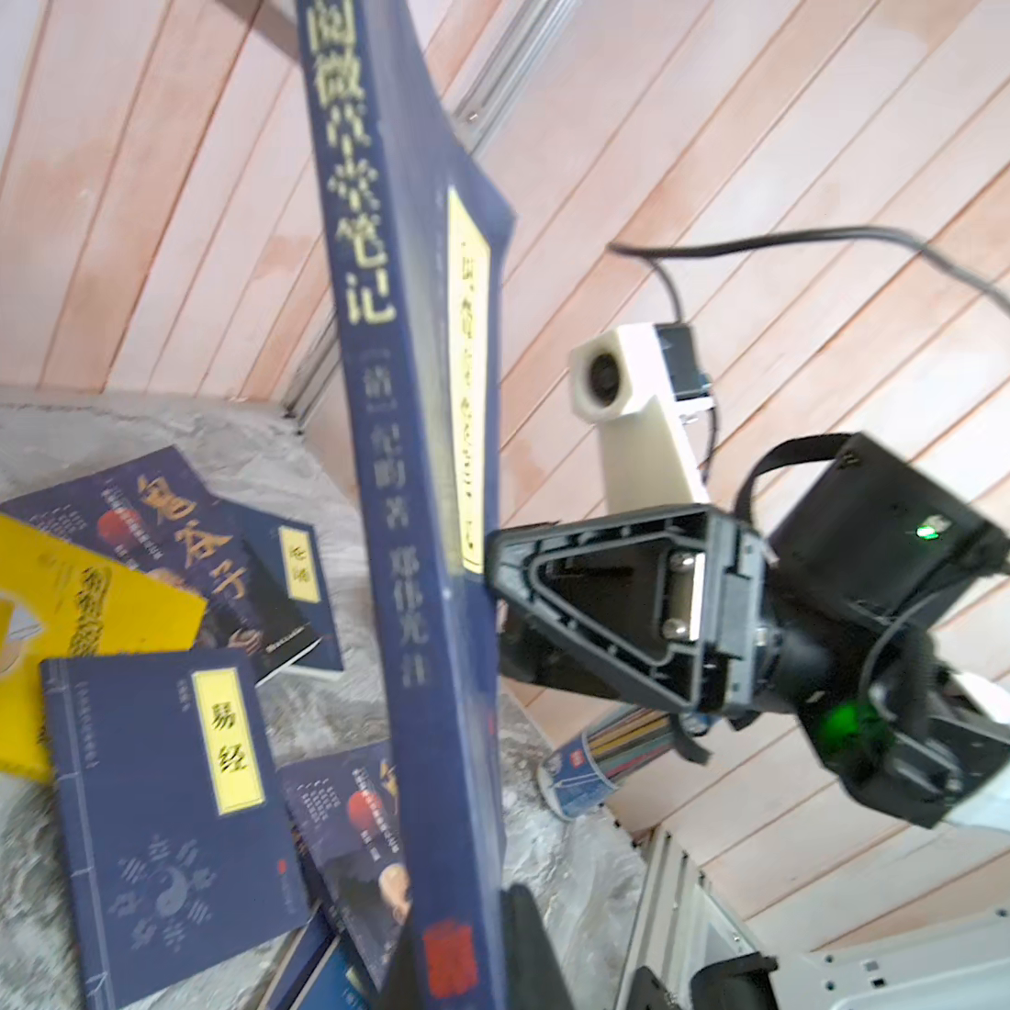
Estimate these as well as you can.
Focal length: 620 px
- How wide must the gripper open to fit around the navy book at <171, 805>?
[1] 127 mm [2] 83 mm
- 1
- In this picture, how far from the camera is the navy book at <171, 805>?
[1] 375 mm [2] 185 mm
- 1
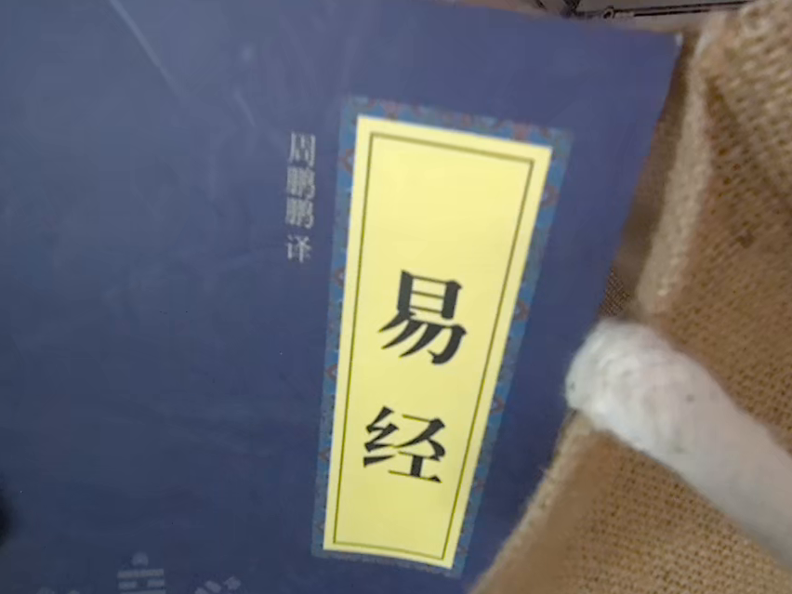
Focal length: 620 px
- How wide must the gripper open to fit around the yellow label at <449, 188>?
[1] 27 mm [2] 57 mm [3] 40 mm
- 1
- In this picture, how far from the camera is the navy book?
[1] 25 mm [2] 97 mm [3] 61 mm [4] 39 mm
- 2
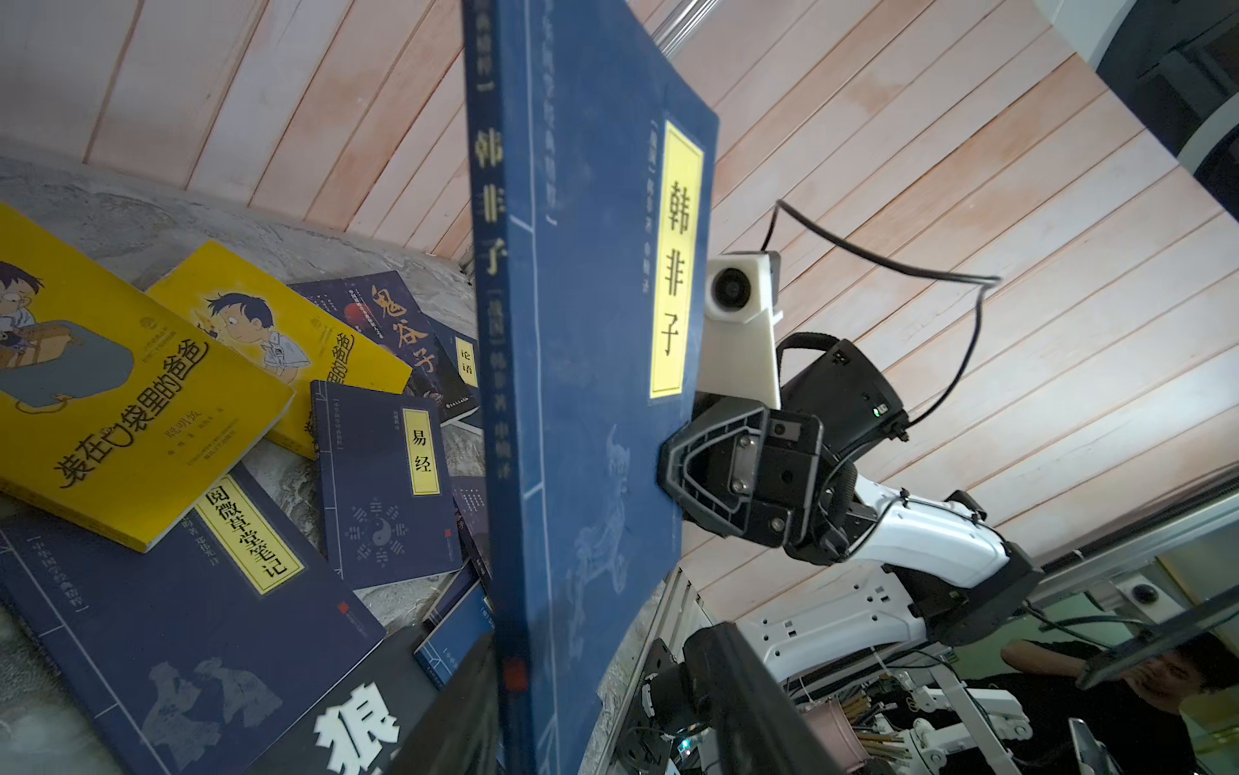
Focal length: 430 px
- In this picture, how far from the camera is the navy book at <389, 509>?
[1] 411 mm [2] 1512 mm [3] 788 mm [4] 214 mm
- 1
